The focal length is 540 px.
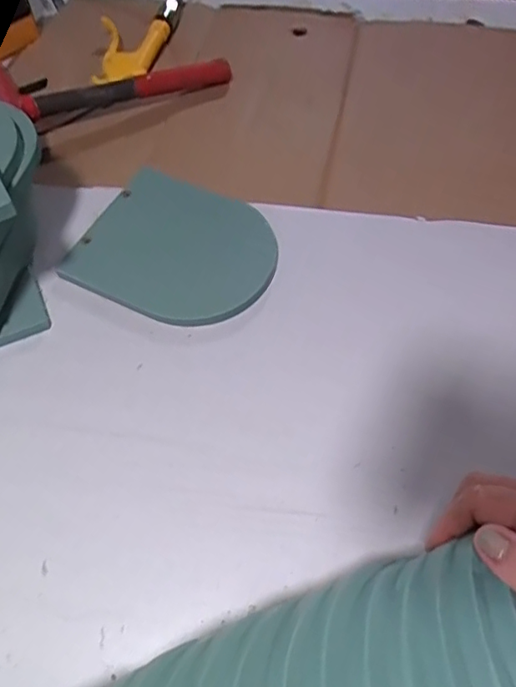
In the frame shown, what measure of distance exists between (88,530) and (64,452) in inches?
2.50

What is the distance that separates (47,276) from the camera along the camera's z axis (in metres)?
0.494

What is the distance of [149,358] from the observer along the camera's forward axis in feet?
1.443

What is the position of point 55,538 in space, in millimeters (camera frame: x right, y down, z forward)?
(-138, 133, 363)

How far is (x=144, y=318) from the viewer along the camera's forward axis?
463mm

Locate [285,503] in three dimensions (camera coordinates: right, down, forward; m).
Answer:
(0.020, 0.113, 0.375)

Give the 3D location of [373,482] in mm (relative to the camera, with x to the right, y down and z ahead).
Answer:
(84, 101, 385)

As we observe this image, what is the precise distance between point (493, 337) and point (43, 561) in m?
0.391

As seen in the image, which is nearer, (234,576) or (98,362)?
(234,576)

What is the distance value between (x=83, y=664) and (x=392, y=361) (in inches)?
11.95

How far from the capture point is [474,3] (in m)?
0.828

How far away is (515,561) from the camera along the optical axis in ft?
0.744

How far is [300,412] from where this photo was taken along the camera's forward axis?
0.412m

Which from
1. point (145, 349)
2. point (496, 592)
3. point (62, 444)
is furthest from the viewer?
point (145, 349)

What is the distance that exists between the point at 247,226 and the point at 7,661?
382 millimetres

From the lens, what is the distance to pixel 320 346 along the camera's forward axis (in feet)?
1.454

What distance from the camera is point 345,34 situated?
718 mm

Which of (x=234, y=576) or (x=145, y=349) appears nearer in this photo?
(x=234, y=576)

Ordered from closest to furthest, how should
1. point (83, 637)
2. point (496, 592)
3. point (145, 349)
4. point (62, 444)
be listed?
point (496, 592), point (83, 637), point (62, 444), point (145, 349)

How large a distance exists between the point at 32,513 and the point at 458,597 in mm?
284

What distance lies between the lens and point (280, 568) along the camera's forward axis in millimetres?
349

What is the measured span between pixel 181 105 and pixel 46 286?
12.11 inches

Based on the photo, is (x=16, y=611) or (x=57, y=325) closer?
(x=16, y=611)
